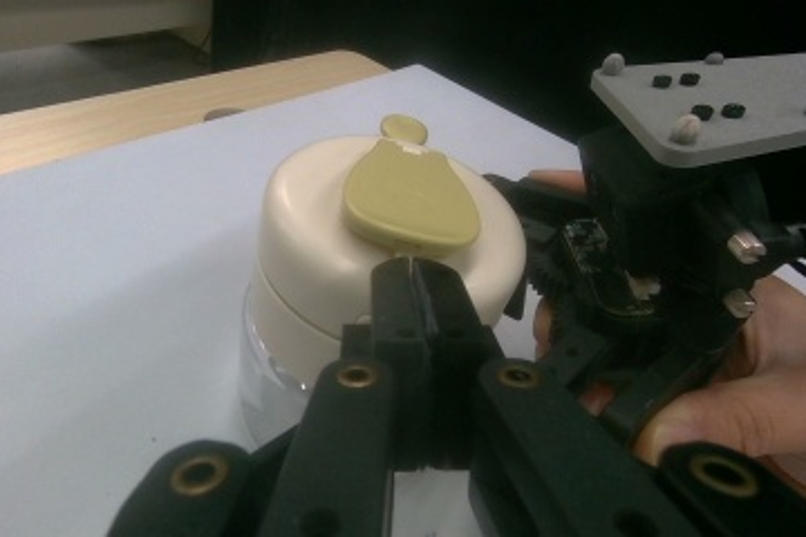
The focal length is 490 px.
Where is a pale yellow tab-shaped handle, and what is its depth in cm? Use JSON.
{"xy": [410, 211], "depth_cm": 10.2}
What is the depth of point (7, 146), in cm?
32.9
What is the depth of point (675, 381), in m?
0.12
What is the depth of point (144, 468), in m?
0.18
